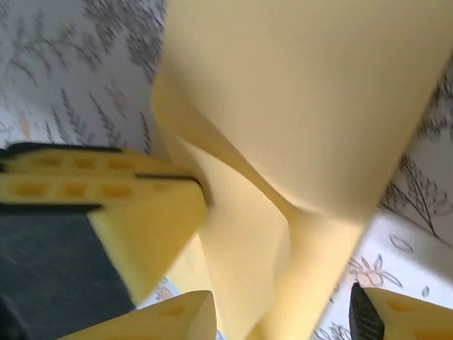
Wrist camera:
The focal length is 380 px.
Forward gap along the approach axis between gripper tips and the sheet at (327, 53)?
[A] 0.022 metres
[B] 0.014 metres
[C] 0.009 metres
[D] 0.036 metres
D
Work out how far left or right the sheet at (327, 53) is from the claw.
Right 0.012 metres.
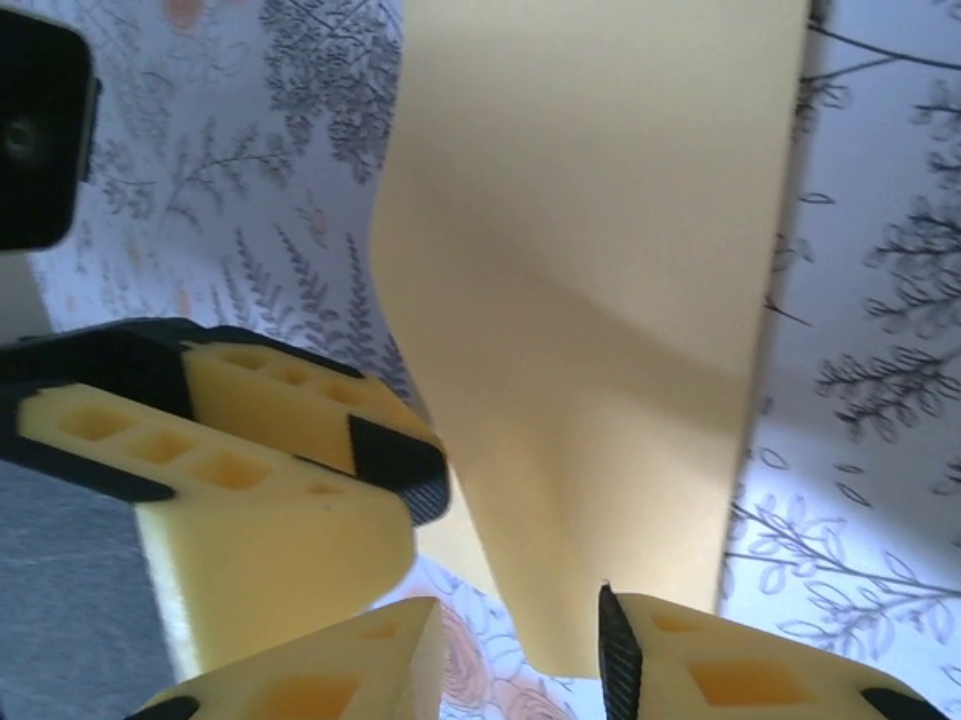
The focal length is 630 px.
Forward gap along the approach axis between gripper tips and the sheet at (610, 241)?
[A] 0.056 metres
[B] 0.079 metres
A
Work out how far left or right the sheet at (610, 241) is from the claw.
Right 0.018 metres.
